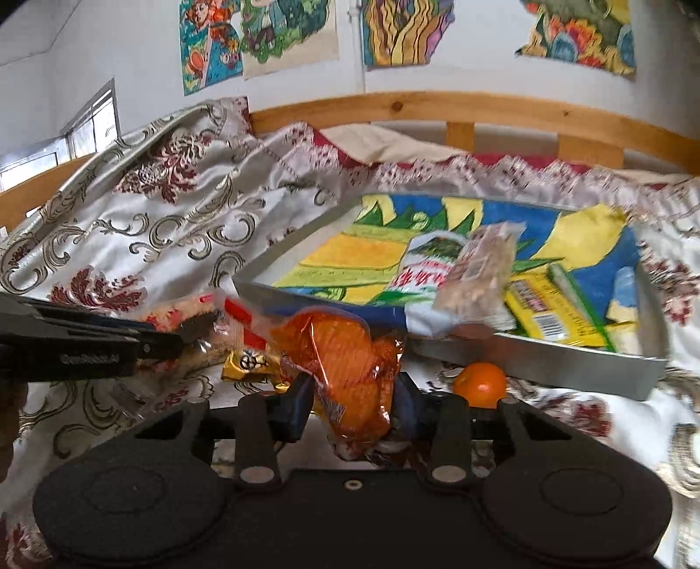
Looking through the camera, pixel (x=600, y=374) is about 142 mm away.
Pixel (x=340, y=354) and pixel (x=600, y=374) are 146 mm apart.
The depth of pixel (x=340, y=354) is 135 mm.
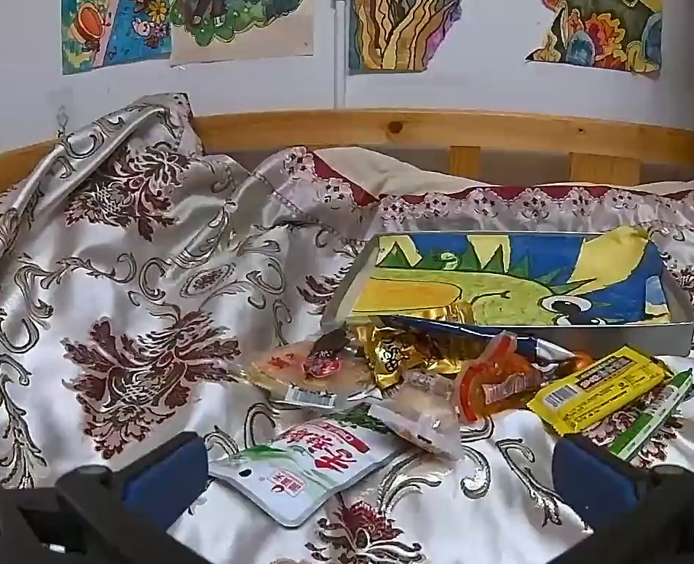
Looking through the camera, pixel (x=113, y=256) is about 546 mm away.
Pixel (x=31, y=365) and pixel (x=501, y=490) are 348 mm apart.
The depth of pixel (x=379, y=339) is 474 mm.
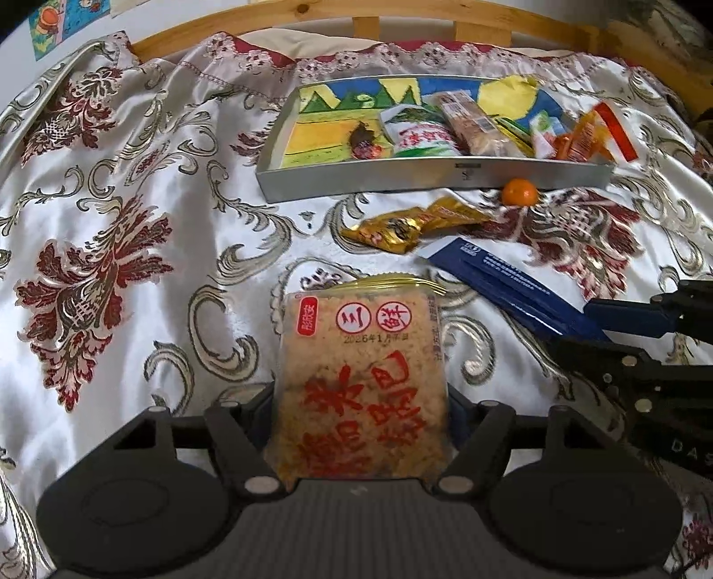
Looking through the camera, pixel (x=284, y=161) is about 326 mm away.
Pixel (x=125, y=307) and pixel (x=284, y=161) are 236 mm apart.
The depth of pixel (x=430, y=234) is 229 mm.
